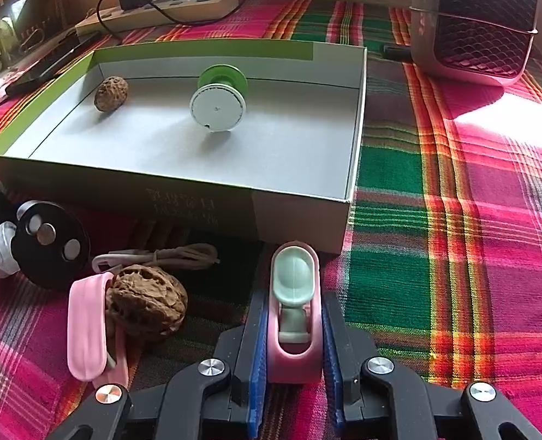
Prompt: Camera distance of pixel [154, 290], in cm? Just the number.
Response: 11.6

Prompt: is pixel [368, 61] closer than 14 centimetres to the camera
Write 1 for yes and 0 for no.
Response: 0

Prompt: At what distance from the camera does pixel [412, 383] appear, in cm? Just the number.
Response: 6.7

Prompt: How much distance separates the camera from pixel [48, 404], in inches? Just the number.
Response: 4.2

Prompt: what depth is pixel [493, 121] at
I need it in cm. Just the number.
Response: 21.0

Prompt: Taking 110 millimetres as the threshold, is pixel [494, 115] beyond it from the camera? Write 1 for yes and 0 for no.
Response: 1

